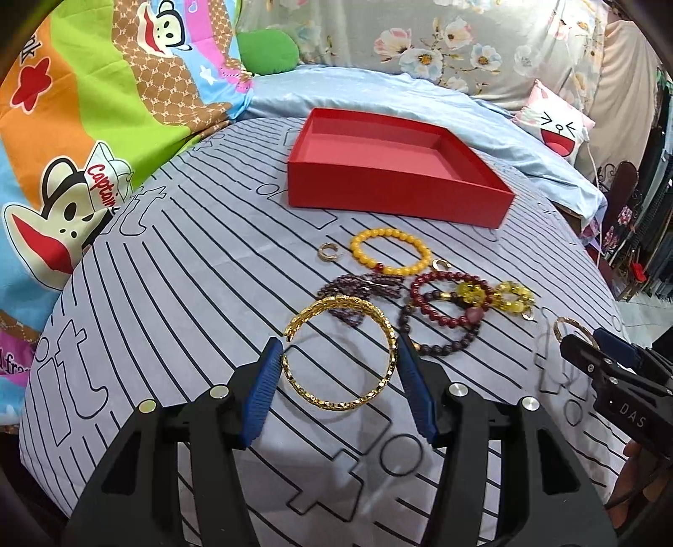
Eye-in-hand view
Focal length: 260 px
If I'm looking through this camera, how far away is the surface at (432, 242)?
About 9.2in.
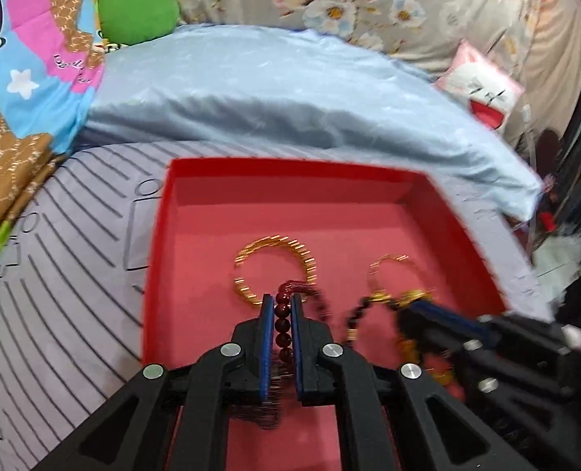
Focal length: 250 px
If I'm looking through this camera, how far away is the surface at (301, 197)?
About 8.7in.
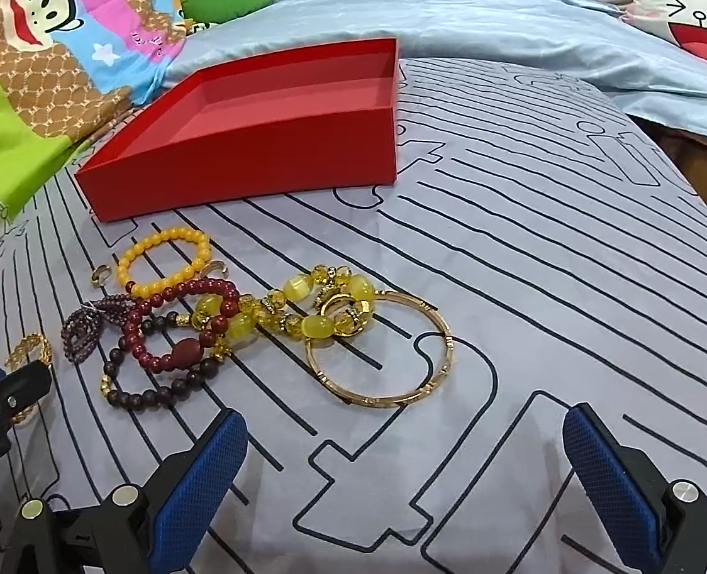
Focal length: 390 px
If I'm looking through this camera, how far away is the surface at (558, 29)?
About 19.8in.
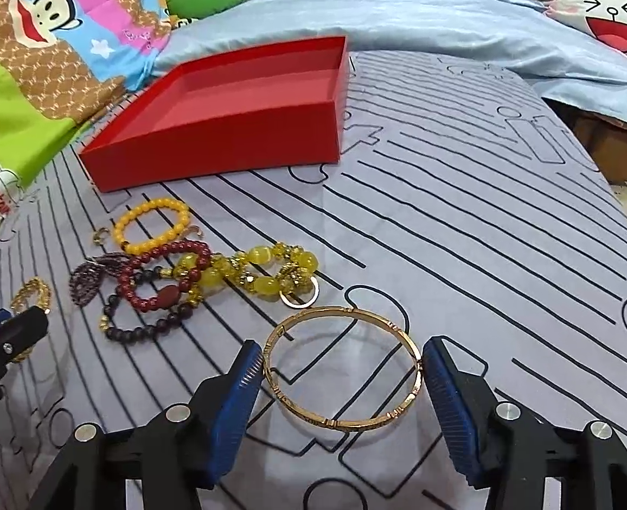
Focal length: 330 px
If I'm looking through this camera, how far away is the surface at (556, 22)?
About 25.0in.
